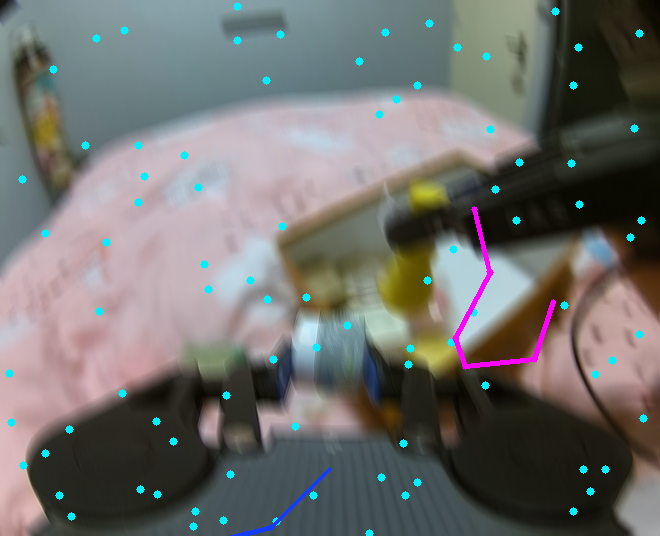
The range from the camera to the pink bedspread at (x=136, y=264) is 16.0in.
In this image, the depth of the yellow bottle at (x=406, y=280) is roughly 6.3in.
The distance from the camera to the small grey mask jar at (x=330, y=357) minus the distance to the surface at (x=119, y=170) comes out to -24.6in.
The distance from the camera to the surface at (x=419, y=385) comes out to 3.5in.
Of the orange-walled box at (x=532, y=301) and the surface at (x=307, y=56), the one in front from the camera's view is the orange-walled box at (x=532, y=301).
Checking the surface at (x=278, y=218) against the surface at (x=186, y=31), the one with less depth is the surface at (x=278, y=218).
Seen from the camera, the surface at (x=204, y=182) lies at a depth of 24.2in.
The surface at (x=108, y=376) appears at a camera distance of 11.1in.
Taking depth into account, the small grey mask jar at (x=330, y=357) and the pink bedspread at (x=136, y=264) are 16.2in apart.
